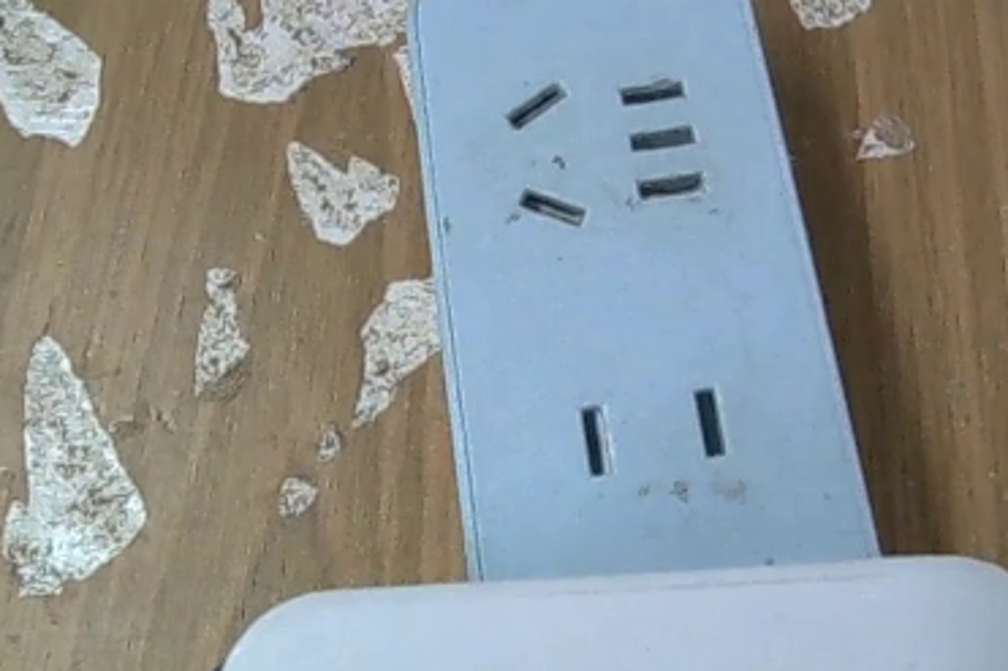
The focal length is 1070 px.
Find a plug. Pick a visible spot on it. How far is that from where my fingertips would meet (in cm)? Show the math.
Where the fingertips would meet: at (648, 663), depth ≈ 9.6 cm
Plug: at (642, 368), depth ≈ 11.9 cm
Forward = object depth - fingertip depth = 11.9 - 9.6 = 2.3 cm
Right of the fingertips ≈ -0.1 cm
Down from the fingertips ≈ -2.5 cm
Total distance = √(forward² + right² + down²) = √(2.3² + (-0.1)² + (-2.5)²) = 3.4 cm
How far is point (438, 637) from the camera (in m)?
0.06
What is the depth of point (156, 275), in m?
0.15
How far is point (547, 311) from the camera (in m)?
0.12
